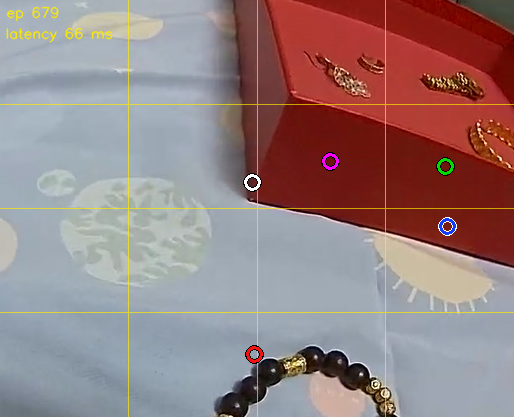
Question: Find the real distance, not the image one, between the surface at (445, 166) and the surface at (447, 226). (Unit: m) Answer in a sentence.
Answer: It comes to 0.034m.

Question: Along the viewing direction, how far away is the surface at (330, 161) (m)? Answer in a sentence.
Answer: Its depth is about 0.171m.

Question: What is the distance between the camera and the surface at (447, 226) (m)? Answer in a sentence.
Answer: It's 0.195m away.

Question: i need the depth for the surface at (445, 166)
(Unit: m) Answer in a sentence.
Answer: That's 0.172m.

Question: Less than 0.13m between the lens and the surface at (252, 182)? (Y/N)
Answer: N

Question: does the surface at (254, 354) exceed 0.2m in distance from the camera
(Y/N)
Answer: N

